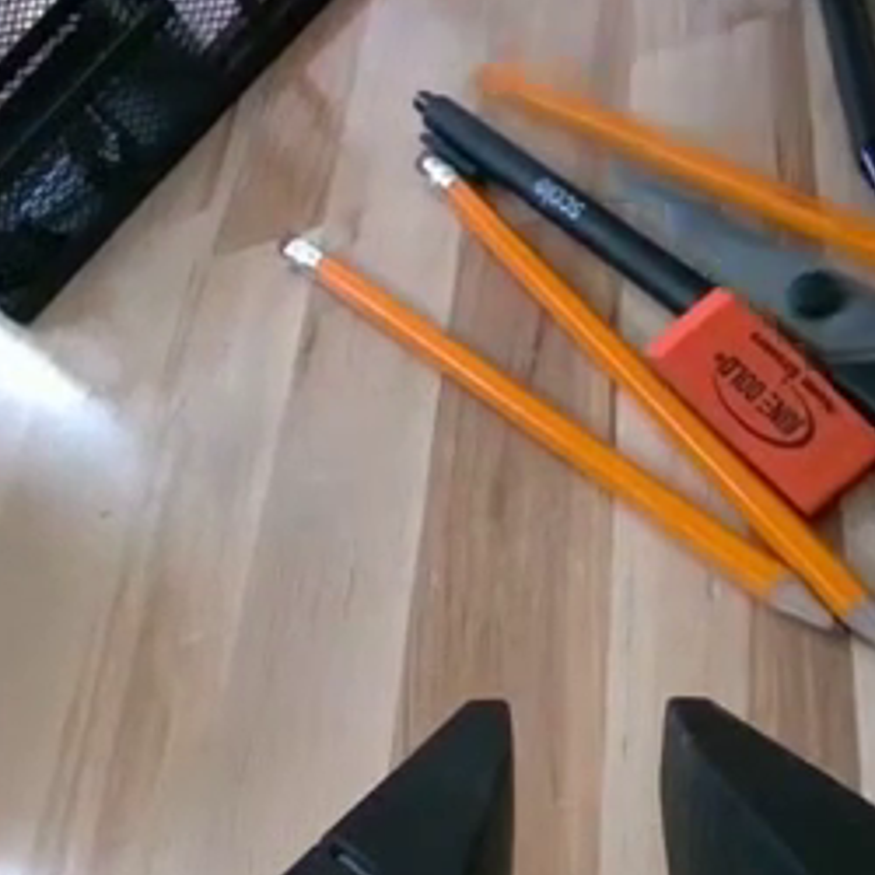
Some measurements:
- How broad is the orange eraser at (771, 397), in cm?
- 2.1 centimetres
